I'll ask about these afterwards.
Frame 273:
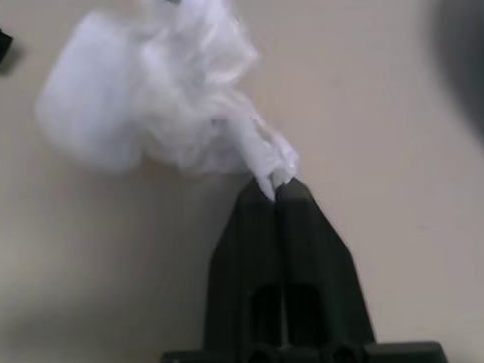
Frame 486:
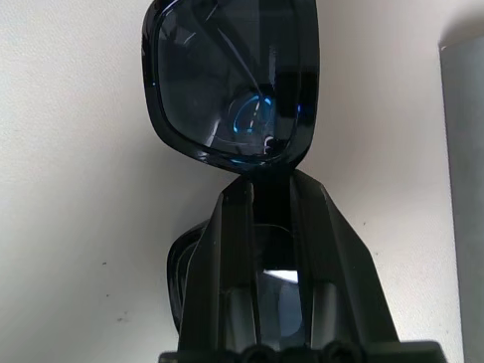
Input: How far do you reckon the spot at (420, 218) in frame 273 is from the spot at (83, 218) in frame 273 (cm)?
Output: 10.2
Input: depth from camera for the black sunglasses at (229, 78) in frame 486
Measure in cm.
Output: 11.8
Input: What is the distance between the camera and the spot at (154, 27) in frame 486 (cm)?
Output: 11.9
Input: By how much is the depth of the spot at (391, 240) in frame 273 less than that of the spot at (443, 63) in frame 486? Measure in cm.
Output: 4.0
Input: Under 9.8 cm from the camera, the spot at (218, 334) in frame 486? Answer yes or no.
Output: yes
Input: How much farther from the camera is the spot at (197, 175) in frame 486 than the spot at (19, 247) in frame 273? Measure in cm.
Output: 3.1
